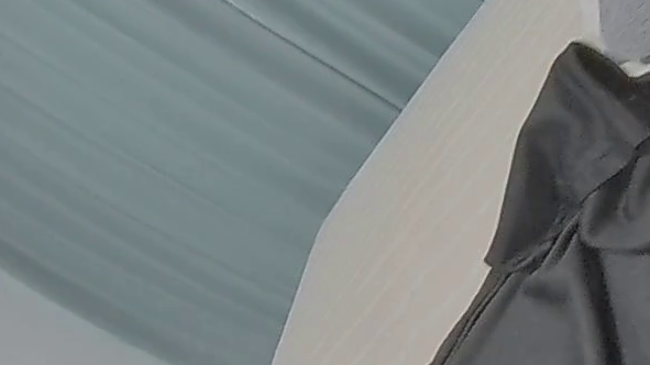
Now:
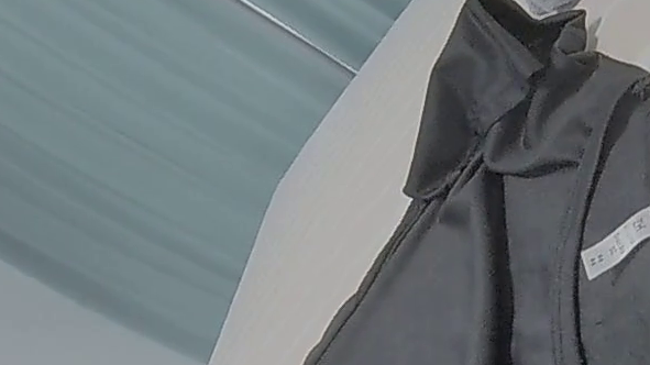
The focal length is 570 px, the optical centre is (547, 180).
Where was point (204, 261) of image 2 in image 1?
[247, 297]
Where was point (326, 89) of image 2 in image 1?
[371, 127]
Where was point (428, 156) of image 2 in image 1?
[514, 225]
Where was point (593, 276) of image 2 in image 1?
out of view
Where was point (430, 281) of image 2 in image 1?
[520, 364]
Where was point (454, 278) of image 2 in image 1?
out of view
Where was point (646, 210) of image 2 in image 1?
out of view
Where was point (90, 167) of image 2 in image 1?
[134, 204]
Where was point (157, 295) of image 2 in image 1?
[201, 330]
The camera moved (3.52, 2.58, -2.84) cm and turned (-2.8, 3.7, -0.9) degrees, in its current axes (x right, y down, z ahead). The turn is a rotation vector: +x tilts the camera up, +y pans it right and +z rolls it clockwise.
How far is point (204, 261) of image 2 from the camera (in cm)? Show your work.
Same point in image 1: (247, 297)
Lens distortion: too large to triangulate
Estimated depth ≈ 202.0 cm
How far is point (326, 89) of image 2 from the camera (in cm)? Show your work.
Same point in image 1: (371, 127)
Lens distortion: too large to triangulate
Estimated depth ≈ 172.3 cm
